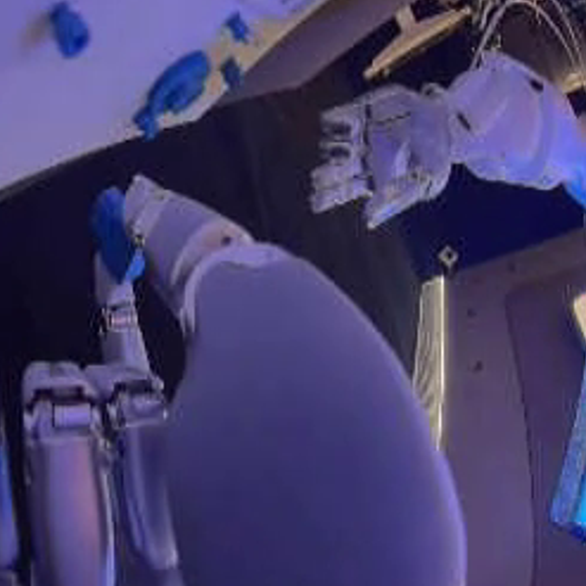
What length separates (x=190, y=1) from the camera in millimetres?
138

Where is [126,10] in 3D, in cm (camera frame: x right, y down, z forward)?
(-6.3, -10.1, 10.6)

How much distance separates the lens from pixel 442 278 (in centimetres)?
281.2

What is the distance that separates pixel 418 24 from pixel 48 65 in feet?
5.555

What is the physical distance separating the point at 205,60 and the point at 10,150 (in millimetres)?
150

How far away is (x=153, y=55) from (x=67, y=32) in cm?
10.6

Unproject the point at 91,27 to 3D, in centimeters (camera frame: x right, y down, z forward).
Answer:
(-7.4, -9.1, 9.7)

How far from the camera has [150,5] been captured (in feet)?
0.382

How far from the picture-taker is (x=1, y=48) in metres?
0.064

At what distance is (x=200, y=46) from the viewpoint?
20.2cm

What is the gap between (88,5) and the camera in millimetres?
85

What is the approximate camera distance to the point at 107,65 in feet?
0.442

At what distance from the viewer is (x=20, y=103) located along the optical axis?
98 mm

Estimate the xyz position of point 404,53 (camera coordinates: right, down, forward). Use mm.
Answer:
(583, -903, 1400)

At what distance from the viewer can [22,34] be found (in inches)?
2.70
